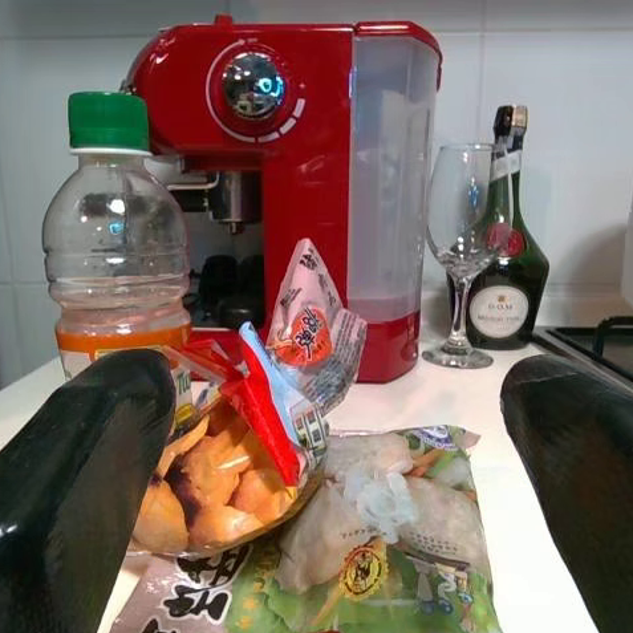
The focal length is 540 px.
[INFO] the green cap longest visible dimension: 28 millimetres
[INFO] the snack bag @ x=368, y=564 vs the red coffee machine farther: the red coffee machine
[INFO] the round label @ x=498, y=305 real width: 58 millimetres
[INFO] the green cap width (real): 19 millimetres
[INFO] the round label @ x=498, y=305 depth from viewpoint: 554 millimetres
